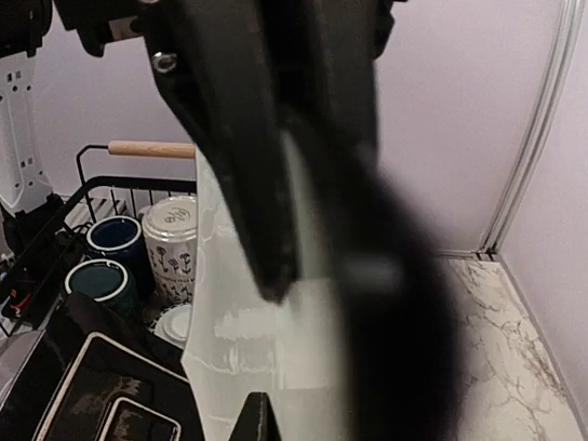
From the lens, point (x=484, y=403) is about 38 cm away.
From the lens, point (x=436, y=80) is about 53 cm away.
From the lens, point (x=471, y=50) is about 50 cm away.
